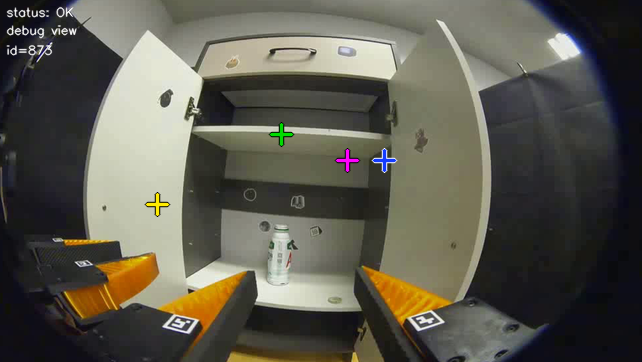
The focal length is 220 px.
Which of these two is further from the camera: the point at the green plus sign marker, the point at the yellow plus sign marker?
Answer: the point at the green plus sign marker
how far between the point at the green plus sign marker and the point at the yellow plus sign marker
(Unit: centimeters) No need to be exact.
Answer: 33 centimetres
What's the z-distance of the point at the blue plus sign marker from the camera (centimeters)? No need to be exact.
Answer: 55 centimetres
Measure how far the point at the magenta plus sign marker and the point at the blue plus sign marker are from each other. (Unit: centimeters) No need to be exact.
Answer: 18 centimetres
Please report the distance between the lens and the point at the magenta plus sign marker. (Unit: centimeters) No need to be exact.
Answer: 70 centimetres
